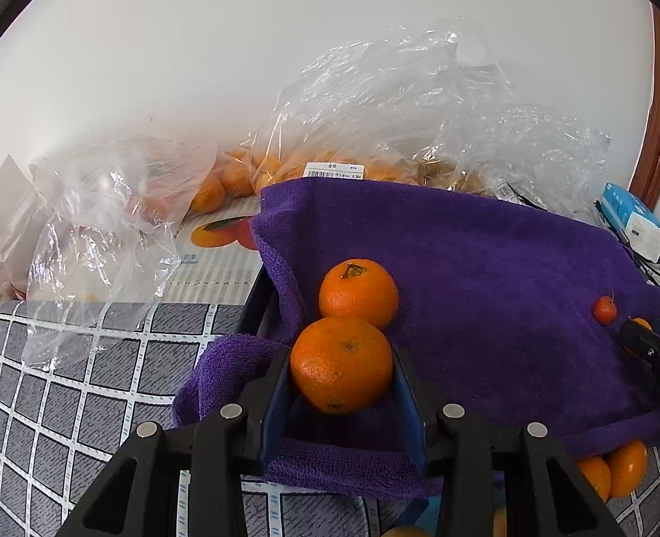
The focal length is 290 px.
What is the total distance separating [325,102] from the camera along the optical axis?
26.4cm

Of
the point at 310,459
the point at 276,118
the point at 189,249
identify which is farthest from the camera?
the point at 276,118

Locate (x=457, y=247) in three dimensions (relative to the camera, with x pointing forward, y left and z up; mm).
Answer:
(218, -103, 18)

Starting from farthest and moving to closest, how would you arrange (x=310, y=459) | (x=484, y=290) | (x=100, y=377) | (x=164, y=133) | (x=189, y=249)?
(x=164, y=133) > (x=189, y=249) > (x=484, y=290) > (x=100, y=377) > (x=310, y=459)

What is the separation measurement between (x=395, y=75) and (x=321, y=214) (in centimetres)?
17.8

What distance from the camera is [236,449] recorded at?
0.205 ft

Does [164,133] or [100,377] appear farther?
[164,133]

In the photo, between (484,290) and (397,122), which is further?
(397,122)

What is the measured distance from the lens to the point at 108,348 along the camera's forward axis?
138 millimetres

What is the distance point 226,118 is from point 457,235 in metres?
0.29

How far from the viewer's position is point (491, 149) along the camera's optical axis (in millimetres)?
265

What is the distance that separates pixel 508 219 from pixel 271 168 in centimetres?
22.4

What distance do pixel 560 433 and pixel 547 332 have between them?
0.07 metres

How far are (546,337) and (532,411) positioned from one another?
5.8 centimetres

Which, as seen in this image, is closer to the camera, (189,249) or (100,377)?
(100,377)

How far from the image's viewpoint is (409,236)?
22.3 cm

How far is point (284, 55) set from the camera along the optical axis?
0.27 metres

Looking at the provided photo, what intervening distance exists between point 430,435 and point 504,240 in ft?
0.70

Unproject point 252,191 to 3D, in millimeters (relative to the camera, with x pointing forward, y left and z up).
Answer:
(293, 83, 82)

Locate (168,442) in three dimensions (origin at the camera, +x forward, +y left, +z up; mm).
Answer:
(62, 47, -48)

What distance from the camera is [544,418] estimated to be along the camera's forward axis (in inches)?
4.26

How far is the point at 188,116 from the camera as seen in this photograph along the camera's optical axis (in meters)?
0.30

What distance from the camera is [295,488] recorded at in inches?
3.81
